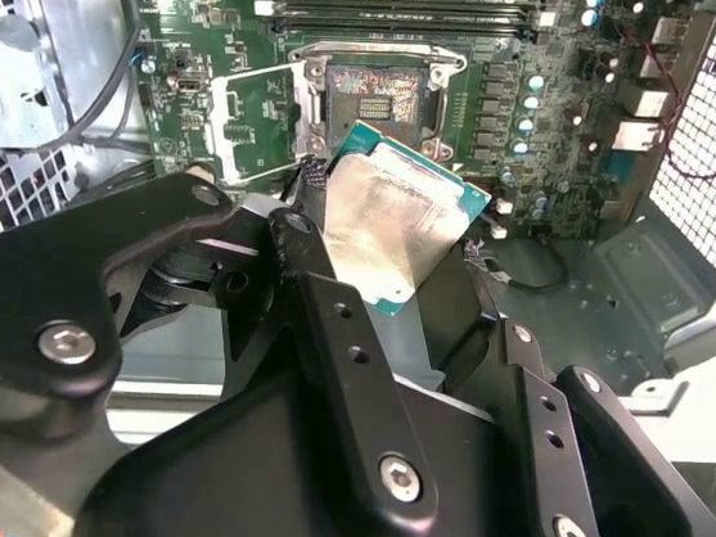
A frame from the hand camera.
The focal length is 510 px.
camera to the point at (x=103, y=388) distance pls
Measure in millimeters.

about 60 mm

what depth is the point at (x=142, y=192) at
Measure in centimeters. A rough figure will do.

about 9 cm

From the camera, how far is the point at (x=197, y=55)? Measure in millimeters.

about 290 mm

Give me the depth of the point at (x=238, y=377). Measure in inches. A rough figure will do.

about 4 in

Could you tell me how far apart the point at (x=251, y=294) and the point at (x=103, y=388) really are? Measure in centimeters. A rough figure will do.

about 5 cm

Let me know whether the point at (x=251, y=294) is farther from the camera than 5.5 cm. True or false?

true

